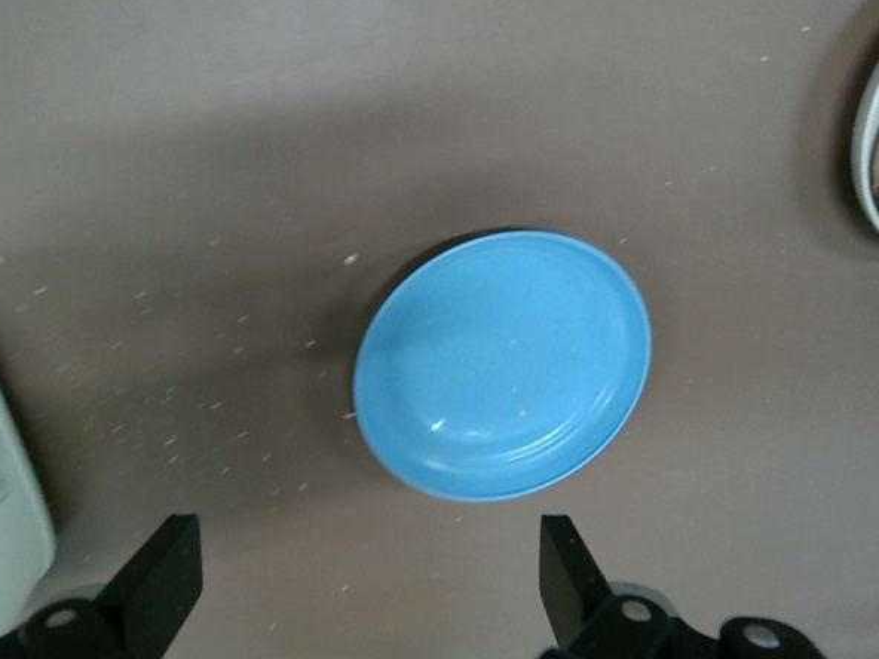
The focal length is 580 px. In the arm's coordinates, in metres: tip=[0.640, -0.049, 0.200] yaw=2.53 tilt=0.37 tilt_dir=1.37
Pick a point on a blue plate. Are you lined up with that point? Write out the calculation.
Blue plate: pixel (501, 370)
Where the gripper would land: (337, 271)
Error right in the image ≈ 0.107 m
Error up in the image ≈ -0.079 m
Image right, in the arm's axes = (cos(yaw), sin(yaw)) = (cos(2.53), sin(2.53)) = (-0.819, 0.574)
Image up, in the arm's axes = (-sin(yaw), cos(yaw)) = (-0.574, -0.819)
Move = error right * image right + error up * image up = 0.107 * (-0.819, 0.574) + (-0.079) * (-0.574, -0.819) = (-0.042, 0.126) m
Target = tip + move = (0.640, -0.049) + (-0.042, 0.126) = (0.598, 0.077) m
Distance to move = sqrt((-0.042)^2 + 0.126^2) = 0.133 m
Lined up (within 0.02 m)? 0.133 >= 0.02, so no
